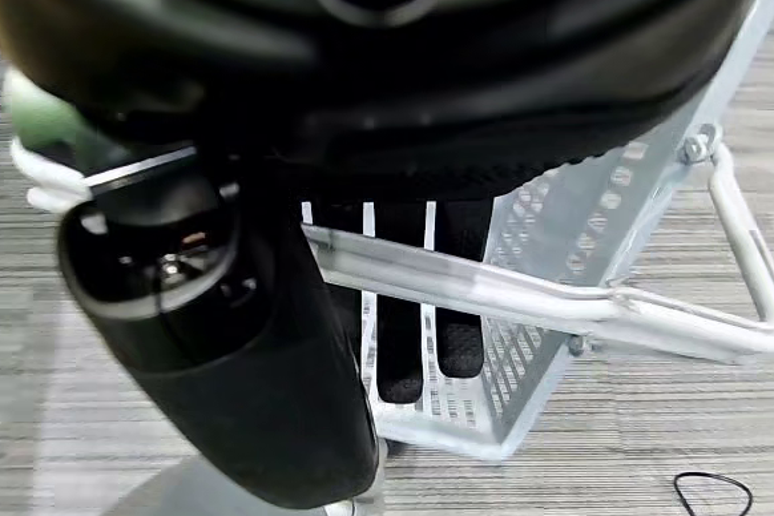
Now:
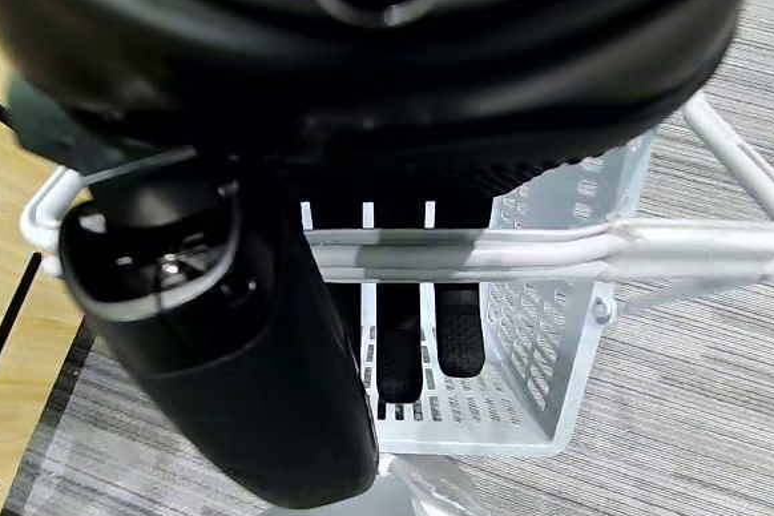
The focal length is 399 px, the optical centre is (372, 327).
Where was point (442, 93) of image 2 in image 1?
on the gripper
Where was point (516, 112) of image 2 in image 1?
on the gripper
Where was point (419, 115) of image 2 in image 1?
on the gripper
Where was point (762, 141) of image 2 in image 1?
hidden
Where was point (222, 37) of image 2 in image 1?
on the gripper
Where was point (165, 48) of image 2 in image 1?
on the gripper
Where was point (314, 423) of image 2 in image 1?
on the gripper
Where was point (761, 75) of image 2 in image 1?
hidden
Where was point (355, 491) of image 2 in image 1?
on the gripper
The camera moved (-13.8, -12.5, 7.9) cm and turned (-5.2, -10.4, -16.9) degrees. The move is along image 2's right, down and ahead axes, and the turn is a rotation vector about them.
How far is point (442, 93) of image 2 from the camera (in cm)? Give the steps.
In image 1: it moves with the camera, so can't triangulate
Estimated depth: about 5.3 cm
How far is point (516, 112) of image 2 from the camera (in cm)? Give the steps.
In image 1: it moves with the camera, so can't triangulate
Estimated depth: about 5.7 cm
